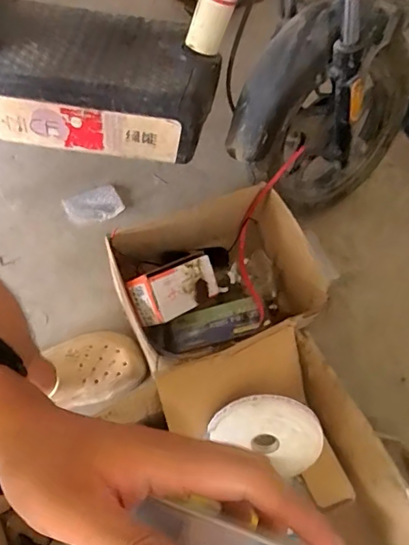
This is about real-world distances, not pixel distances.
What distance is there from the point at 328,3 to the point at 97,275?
61.8 centimetres

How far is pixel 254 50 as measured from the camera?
154.9 centimetres

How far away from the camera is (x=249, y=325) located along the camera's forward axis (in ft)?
2.777

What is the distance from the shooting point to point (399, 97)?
3.309 ft

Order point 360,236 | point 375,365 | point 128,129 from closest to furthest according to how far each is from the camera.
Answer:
point 128,129 < point 375,365 < point 360,236

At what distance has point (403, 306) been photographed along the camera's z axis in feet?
3.312

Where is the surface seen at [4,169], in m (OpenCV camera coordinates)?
(-0.468, -0.239, 1.105)

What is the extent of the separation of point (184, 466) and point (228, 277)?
80.0 centimetres

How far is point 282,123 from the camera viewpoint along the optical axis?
0.867 meters

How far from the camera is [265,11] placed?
1468 mm

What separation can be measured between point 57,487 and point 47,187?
102.1 centimetres

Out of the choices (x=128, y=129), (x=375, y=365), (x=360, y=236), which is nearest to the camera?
(x=128, y=129)

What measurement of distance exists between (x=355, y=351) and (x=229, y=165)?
1.750 feet

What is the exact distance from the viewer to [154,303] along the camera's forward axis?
30.67 inches

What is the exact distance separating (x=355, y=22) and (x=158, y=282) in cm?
49.7

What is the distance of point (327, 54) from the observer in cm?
81.9

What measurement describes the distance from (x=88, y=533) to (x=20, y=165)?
1063mm

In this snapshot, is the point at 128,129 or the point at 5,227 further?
the point at 5,227

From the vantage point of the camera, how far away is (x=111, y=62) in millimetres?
812

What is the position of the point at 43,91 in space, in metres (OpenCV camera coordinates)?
(-0.262, -0.290, 0.781)

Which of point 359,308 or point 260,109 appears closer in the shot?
point 260,109

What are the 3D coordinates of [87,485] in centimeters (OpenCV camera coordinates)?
(-4.8, 8.7, 18.5)

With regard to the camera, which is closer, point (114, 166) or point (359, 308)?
point (359, 308)
